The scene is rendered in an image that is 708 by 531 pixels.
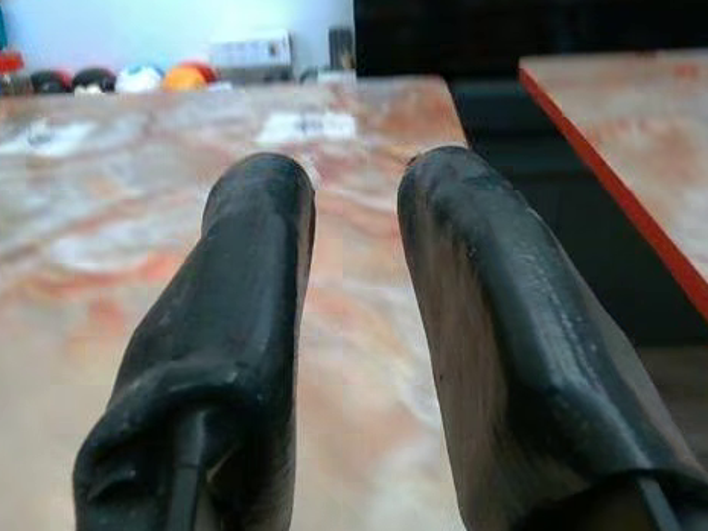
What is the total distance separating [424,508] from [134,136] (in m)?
0.538

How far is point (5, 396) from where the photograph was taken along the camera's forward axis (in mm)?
281

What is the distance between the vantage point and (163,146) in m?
0.593

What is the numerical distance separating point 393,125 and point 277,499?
1.877ft

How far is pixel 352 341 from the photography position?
30.2 centimetres

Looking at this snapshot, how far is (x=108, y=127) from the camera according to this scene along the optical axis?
0.672 metres

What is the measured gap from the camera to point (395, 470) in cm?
23.5

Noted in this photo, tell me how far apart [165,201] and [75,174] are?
0.128 m

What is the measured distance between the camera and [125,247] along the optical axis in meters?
0.406

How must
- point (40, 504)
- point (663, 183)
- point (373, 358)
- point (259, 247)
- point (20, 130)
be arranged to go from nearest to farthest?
point (259, 247) → point (40, 504) → point (373, 358) → point (663, 183) → point (20, 130)

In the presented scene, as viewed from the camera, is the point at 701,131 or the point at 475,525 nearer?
the point at 475,525

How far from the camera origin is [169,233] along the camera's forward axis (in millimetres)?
420

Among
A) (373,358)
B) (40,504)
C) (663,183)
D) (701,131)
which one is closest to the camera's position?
(40,504)

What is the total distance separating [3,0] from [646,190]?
1305 mm

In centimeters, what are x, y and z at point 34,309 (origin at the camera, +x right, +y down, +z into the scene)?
(-18.4, 2.5, 34.5)

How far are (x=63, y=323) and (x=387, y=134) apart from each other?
359 mm

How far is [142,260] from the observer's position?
1.271 ft

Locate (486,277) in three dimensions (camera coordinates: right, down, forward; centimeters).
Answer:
(1.4, 0.1, 6.4)

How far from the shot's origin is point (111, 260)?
390 millimetres

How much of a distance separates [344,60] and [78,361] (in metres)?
1.031

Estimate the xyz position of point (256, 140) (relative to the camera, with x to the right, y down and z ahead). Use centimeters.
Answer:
(-9.7, -12.3, 59.6)
